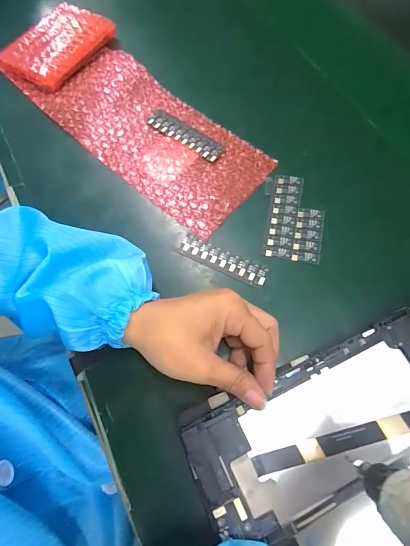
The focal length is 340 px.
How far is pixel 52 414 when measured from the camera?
0.312 meters

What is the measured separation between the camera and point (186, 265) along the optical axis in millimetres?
327

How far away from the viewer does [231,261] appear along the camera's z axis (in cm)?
32.4

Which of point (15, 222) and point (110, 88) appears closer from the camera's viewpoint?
point (15, 222)

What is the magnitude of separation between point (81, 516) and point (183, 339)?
0.772 ft

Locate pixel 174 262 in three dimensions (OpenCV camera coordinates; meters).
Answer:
(-0.030, -0.010, 0.329)

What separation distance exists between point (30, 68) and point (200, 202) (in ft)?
0.889

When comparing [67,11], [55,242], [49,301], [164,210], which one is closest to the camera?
[49,301]

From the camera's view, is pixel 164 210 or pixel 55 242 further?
pixel 164 210

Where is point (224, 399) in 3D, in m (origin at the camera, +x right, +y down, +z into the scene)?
(0.015, 0.099, 0.263)

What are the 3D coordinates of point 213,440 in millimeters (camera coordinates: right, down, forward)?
(6, 124, 249)

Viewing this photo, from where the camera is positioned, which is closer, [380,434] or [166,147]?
[380,434]

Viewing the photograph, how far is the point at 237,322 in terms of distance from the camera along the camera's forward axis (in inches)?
9.41

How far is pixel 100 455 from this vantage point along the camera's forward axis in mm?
311

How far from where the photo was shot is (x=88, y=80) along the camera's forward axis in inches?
15.78

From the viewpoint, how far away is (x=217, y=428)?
0.251m

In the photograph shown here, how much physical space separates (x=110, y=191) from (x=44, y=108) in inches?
5.69

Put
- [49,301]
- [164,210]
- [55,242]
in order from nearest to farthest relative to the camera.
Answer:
1. [49,301]
2. [55,242]
3. [164,210]

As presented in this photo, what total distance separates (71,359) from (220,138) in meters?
0.275

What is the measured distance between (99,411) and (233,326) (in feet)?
0.465

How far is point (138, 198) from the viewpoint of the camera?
0.361 metres

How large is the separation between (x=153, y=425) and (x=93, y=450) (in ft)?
0.195

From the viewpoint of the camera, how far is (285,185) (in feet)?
1.146
